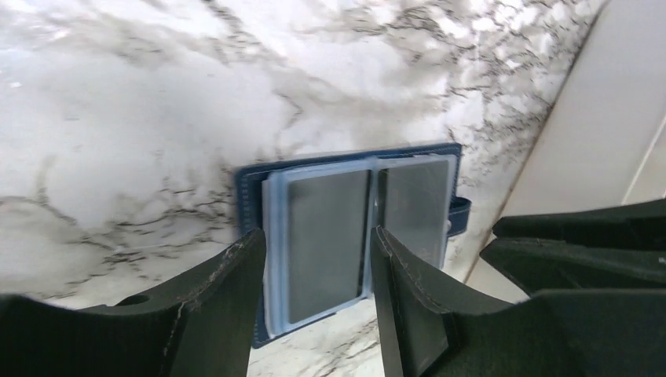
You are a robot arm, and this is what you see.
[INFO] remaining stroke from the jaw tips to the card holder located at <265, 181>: 3 centimetres
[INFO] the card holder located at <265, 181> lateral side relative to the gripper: left
